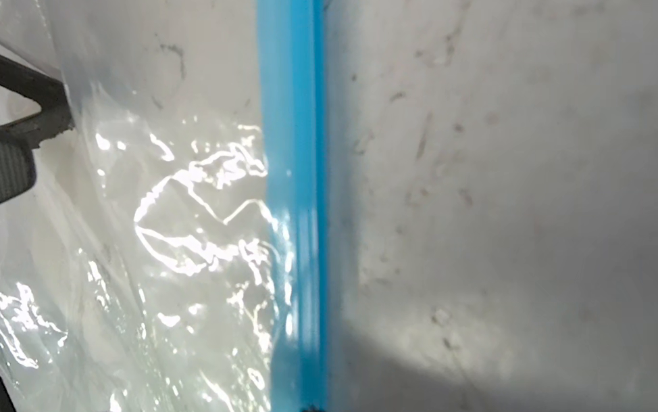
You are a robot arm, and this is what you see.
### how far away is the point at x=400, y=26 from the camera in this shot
Approx. 8.1 cm

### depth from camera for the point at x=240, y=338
Approx. 12.4 cm

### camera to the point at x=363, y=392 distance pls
Approx. 10.3 cm

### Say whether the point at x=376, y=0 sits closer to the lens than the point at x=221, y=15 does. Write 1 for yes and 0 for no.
1

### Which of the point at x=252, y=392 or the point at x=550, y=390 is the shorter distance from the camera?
The point at x=550, y=390

